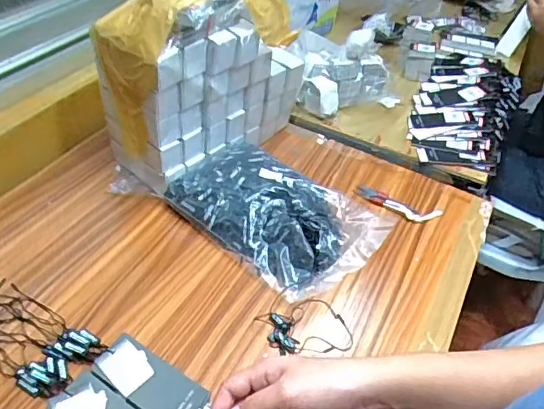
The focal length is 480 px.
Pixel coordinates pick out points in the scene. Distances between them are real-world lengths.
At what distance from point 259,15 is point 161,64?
143 mm

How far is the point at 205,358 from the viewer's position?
21.04 inches

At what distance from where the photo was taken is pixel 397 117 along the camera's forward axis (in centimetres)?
91.7

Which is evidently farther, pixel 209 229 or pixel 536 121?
pixel 536 121

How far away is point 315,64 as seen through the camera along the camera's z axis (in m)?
0.85

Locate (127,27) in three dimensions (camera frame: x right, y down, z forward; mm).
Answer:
(-169, -207, 567)

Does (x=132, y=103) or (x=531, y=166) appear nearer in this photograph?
(x=132, y=103)

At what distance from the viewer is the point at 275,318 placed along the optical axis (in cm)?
57.3

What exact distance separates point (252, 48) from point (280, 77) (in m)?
0.11

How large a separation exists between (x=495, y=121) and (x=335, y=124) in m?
0.31

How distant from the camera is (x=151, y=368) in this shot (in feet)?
1.60

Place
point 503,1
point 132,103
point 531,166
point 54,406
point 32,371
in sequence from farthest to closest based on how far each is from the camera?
point 503,1 > point 531,166 > point 132,103 > point 32,371 > point 54,406

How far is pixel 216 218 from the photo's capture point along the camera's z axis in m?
0.64

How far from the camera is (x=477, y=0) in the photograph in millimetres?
1370

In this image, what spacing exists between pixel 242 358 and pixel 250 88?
1.249ft

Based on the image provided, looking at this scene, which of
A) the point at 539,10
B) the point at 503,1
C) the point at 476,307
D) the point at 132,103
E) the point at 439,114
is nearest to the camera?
the point at 132,103

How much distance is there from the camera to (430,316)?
59.4cm

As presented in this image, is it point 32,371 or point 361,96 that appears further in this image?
point 361,96

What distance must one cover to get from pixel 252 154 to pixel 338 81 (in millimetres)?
264

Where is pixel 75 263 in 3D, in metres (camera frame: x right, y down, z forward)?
(-0.247, 0.074, 0.606)

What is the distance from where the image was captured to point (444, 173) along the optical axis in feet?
2.62

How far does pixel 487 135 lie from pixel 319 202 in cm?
38.7

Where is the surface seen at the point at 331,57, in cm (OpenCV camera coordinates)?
(11.2, -27.5, 90.6)
